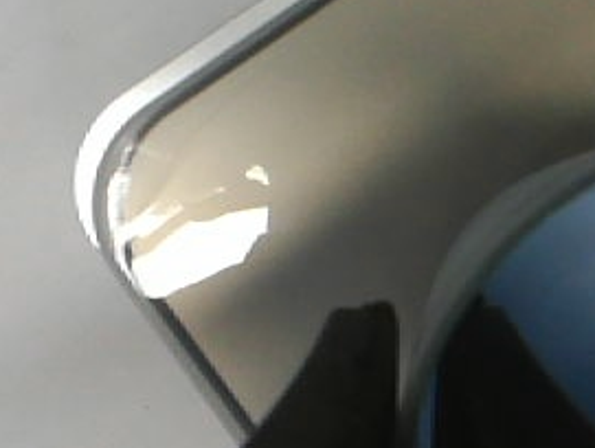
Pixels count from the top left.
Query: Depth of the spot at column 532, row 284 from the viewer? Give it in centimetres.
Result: 18.3 cm
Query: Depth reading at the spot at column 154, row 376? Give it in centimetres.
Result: 22.1 cm
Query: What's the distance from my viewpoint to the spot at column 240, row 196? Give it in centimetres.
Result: 18.2 cm
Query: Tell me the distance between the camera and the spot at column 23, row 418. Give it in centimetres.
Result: 22.2 cm
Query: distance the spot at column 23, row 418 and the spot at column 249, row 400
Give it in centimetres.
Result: 6.0 cm
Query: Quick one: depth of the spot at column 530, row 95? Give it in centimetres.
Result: 17.7 cm
